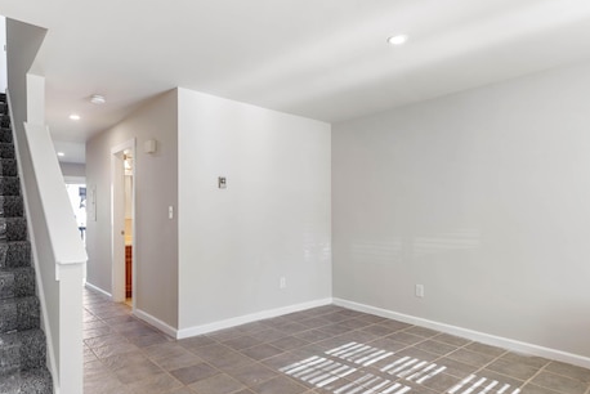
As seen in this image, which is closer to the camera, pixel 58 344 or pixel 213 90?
pixel 58 344

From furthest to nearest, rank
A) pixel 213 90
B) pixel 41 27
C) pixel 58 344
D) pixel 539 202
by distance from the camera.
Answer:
1. pixel 213 90
2. pixel 539 202
3. pixel 41 27
4. pixel 58 344

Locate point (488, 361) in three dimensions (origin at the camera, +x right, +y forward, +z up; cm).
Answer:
(165, 306, -140)

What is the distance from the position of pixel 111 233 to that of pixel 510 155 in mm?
5115

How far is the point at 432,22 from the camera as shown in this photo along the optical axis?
2498mm

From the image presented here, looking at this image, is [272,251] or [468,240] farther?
[272,251]

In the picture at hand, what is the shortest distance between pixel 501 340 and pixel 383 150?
7.76 feet

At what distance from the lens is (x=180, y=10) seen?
7.77 feet

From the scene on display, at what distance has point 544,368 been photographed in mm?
2896

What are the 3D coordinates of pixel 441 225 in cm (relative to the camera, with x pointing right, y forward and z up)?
(154, 388, -32)

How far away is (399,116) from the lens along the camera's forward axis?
4318mm

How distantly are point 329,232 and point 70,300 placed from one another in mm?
3409

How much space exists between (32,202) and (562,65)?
4507mm

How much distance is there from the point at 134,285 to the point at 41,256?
6.24 ft

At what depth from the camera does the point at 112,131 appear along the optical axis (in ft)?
17.3

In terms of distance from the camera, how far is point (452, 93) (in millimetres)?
3832

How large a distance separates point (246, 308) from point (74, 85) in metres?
2.89

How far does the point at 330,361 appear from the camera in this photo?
3.05 m

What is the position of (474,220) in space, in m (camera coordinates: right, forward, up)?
(1.77, 3.63, -0.24)

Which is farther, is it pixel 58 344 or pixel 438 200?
pixel 438 200

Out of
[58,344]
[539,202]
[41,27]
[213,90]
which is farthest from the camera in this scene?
[213,90]

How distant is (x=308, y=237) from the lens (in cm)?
482

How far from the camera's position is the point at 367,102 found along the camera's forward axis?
165 inches
